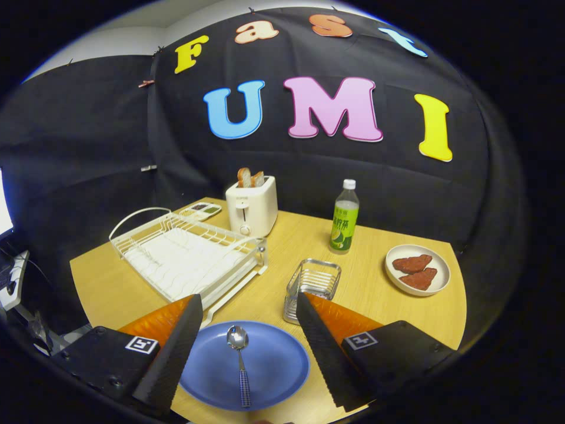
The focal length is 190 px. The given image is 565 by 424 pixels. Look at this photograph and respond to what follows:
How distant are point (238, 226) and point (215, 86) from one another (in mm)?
765

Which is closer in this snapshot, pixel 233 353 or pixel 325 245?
pixel 233 353

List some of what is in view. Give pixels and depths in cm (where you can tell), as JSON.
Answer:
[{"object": "white wire dish rack", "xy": [187, 256]}, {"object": "white toaster", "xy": [251, 206], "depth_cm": 52.4}, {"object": "round blue plate", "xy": [274, 368]}, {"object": "small flat palette-like tray", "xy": [201, 210], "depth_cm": 76.9}, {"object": "pale wood-grain table", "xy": [116, 289], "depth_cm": 31.3}, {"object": "shallow white dish", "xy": [417, 270]}]

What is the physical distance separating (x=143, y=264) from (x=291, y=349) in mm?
455

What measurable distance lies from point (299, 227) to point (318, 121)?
0.447 meters

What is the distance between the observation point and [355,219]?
45.6 cm

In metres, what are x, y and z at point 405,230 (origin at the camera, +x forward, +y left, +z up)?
(0.671, -0.512, -0.078)

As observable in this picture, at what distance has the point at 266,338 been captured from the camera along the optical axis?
0.251 metres

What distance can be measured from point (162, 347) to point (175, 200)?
117.0 cm

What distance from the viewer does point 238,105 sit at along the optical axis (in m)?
0.700

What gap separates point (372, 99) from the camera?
0.524m

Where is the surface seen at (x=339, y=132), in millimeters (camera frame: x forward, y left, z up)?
(625, -218, 326)

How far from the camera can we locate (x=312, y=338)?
97mm

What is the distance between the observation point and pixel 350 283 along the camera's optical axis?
39.2 centimetres

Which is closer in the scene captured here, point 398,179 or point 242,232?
point 242,232

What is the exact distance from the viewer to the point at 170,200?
1.036 meters

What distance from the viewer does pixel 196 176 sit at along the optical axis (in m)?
0.956

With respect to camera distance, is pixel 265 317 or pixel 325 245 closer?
pixel 265 317
